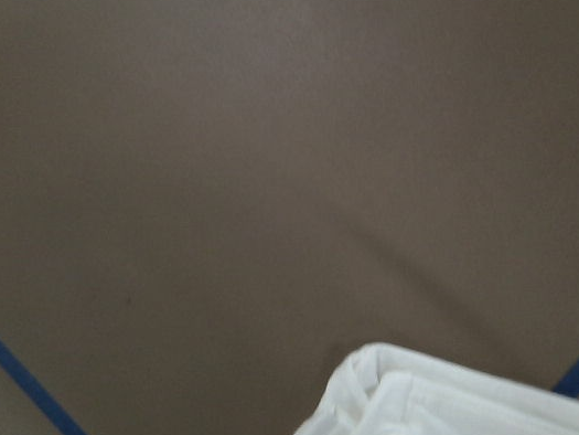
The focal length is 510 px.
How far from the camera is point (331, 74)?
0.848 ft

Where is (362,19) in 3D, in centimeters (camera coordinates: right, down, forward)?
(3.6, -9.9, 25.9)

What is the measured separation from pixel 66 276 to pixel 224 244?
0.093 metres

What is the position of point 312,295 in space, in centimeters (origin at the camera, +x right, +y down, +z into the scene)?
(1.1, 3.8, 24.9)

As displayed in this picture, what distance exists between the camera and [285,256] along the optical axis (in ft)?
0.832

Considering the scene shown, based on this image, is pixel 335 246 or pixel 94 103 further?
pixel 94 103

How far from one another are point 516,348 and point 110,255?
206 mm

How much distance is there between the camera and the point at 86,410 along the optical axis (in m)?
0.269

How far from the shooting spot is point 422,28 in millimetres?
253

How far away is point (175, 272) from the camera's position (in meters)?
0.266

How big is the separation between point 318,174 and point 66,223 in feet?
0.469

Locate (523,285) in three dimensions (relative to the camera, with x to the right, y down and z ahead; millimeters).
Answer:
(105, 30, 230)

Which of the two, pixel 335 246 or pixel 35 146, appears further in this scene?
pixel 35 146

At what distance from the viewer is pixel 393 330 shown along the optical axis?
238 mm

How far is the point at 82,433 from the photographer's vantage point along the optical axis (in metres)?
0.268

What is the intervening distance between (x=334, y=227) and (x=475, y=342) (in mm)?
82

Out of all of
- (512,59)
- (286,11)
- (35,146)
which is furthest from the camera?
(35,146)

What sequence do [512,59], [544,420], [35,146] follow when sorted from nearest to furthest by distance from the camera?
[544,420] → [512,59] → [35,146]

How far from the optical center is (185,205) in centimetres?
26.8

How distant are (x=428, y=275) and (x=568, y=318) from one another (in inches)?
2.44

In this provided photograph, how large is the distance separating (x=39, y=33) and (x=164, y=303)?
17.6cm

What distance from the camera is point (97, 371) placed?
0.270 metres

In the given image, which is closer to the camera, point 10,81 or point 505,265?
point 505,265
